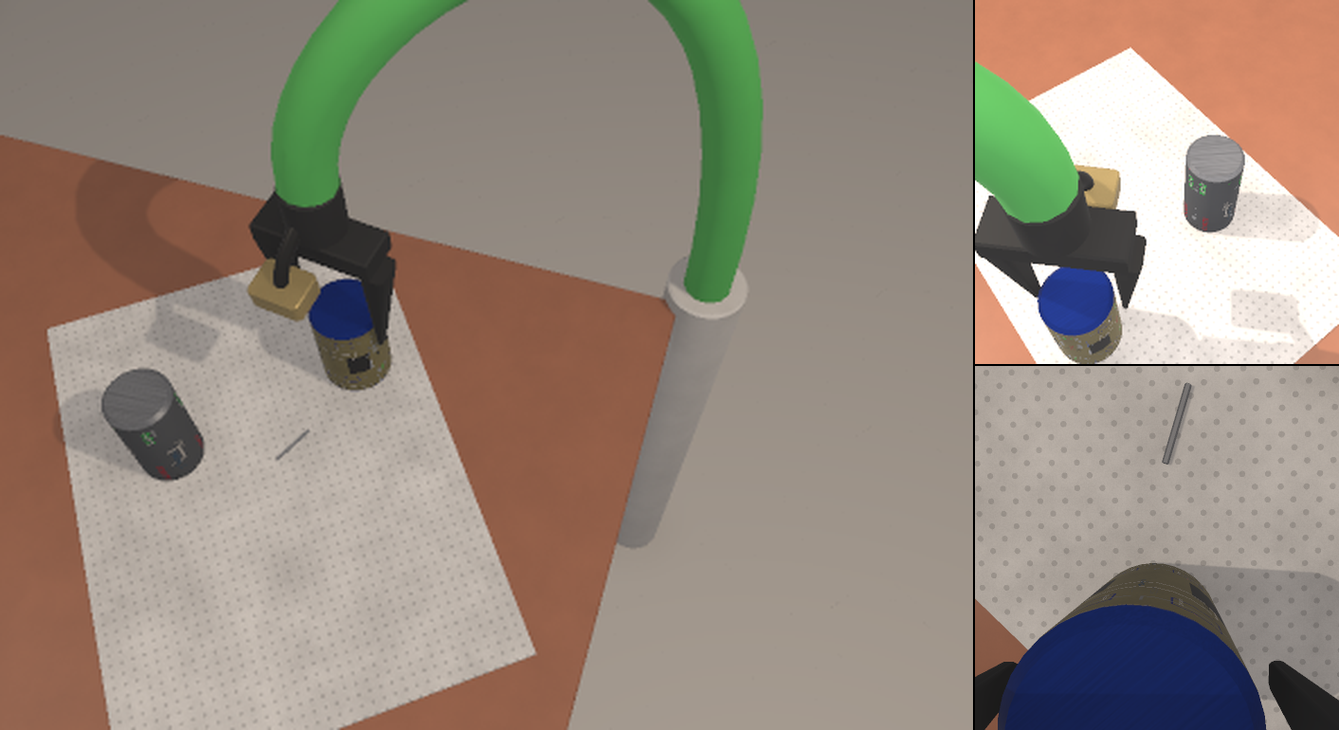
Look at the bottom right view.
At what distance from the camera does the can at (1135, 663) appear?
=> In camera coordinates, the can at (1135, 663) has a depth of 3.3 in.
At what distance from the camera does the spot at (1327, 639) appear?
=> In camera coordinates, the spot at (1327, 639) has a depth of 7.5 in.
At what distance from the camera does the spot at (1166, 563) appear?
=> In camera coordinates, the spot at (1166, 563) has a depth of 7.6 in.
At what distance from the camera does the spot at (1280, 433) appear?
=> In camera coordinates, the spot at (1280, 433) has a depth of 7.3 in.
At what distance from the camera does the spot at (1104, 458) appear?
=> In camera coordinates, the spot at (1104, 458) has a depth of 7.5 in.
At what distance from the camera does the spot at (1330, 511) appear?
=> In camera coordinates, the spot at (1330, 511) has a depth of 7.3 in.
